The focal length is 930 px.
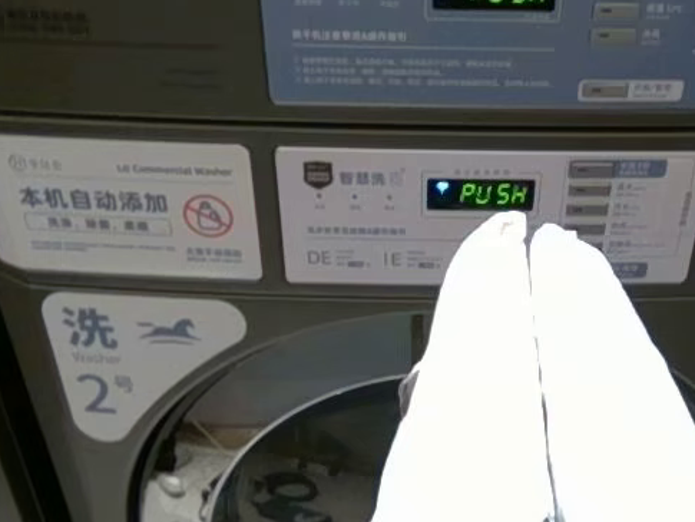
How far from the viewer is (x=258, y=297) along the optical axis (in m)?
0.675

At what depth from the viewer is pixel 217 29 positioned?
0.562m

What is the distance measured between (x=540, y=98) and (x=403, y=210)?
11.6cm

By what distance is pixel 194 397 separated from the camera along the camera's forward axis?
0.743 m

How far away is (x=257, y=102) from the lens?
1.926 feet

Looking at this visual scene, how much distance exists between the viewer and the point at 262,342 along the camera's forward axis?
70.0 cm

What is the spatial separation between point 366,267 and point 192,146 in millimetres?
140

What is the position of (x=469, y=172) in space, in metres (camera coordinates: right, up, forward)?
(0.078, 0.056, 0.604)

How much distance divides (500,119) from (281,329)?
226mm

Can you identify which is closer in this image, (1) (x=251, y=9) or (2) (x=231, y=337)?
(1) (x=251, y=9)

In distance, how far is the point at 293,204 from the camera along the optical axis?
2.063 ft

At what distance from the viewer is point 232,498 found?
0.822 meters

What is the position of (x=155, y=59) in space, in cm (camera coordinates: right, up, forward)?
(-11.3, 11.9, 57.8)

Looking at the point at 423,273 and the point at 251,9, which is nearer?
the point at 251,9

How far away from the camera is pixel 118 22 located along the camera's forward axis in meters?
0.567

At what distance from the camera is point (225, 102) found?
0.589 metres

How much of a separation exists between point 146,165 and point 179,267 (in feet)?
0.262

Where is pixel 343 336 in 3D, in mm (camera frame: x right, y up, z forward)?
(-3, -56, 699)

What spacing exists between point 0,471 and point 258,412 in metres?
0.267

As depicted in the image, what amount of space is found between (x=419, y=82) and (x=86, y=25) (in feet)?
0.641
